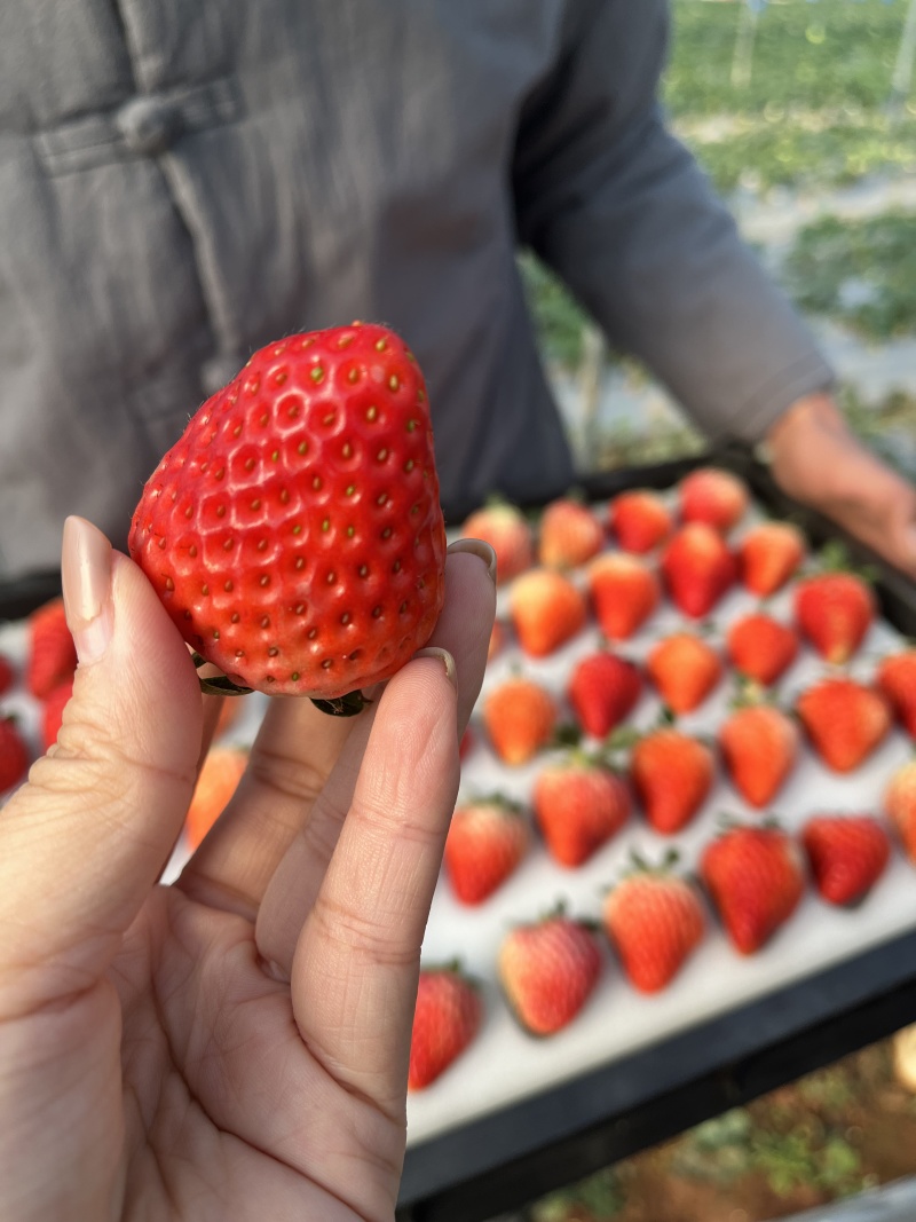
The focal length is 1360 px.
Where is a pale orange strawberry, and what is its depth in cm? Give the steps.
Location: (653, 924)
Edges: (653, 867), (654, 991)
Size in the image = sqrt((654 - 653)^2 + (991 - 867)^2) = 124 px
Physical size ≈ 4.4 cm
Distance = focal length * physical size / size in the image = 1360 * 4.4 / 124 = 48.3 cm
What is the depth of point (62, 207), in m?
0.504
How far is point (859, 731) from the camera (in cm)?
54.9
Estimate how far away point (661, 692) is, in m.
0.593
